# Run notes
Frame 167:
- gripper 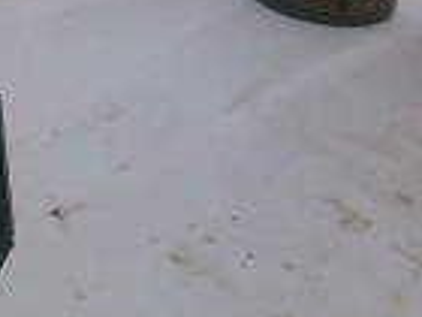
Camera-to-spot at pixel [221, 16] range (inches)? Depth: 17.2 in.
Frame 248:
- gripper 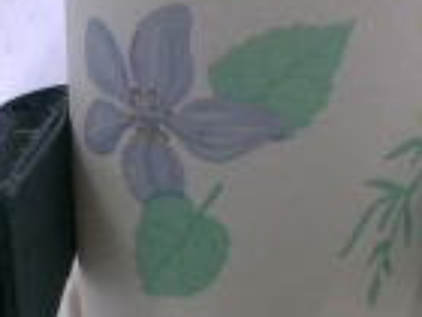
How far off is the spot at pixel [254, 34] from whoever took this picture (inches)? 2.8 in, roughly.
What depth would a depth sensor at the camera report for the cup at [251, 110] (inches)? It's about 3.0 in away.
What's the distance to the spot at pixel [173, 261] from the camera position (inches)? I'd say 3.4 in.
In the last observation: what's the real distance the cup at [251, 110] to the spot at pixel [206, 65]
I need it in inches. Around 0.3 in.
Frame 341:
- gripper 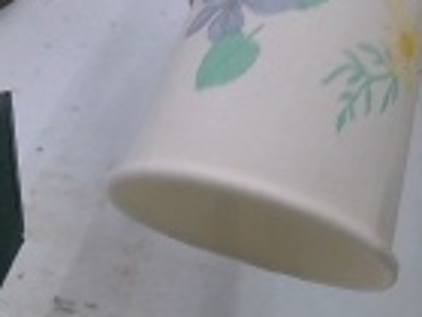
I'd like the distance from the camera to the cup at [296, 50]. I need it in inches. It's roughly 4.8 in from the lens.
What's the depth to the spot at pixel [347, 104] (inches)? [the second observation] Maybe 3.0 in.
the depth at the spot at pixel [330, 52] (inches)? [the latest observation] Depth: 4.8 in.
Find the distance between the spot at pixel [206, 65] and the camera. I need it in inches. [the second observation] It's roughly 2.9 in from the lens.
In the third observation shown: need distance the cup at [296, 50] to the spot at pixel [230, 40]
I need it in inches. 0.5 in
